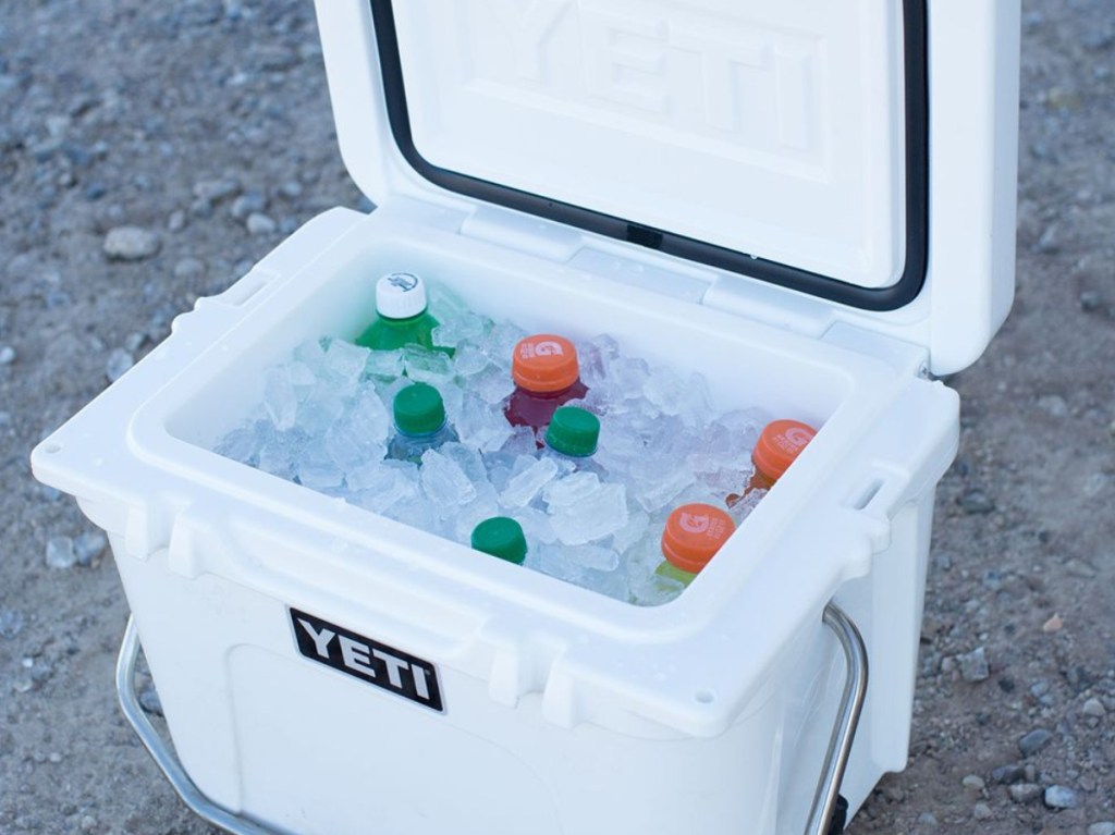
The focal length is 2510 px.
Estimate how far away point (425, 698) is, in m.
1.459
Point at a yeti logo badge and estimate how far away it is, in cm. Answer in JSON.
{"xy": [367, 660], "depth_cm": 145.8}
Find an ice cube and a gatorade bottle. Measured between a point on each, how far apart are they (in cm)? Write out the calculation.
Ice cube: pixel (592, 515), depth: about 149.2 cm
Gatorade bottle: pixel (542, 379), depth: about 156.9 cm
Difference in the image plane: about 8.7 cm
Depth difference = 156.9 - 149.2 = 7.7 cm
Distance = sqrt(difference in the image plane^2 + depth difference^2) = sqrt(8.7^2 + 7.7^2) = 11.6 cm
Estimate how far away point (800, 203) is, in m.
1.524
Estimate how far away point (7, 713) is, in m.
1.891
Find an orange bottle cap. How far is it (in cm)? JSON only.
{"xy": [695, 536], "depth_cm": 145.0}
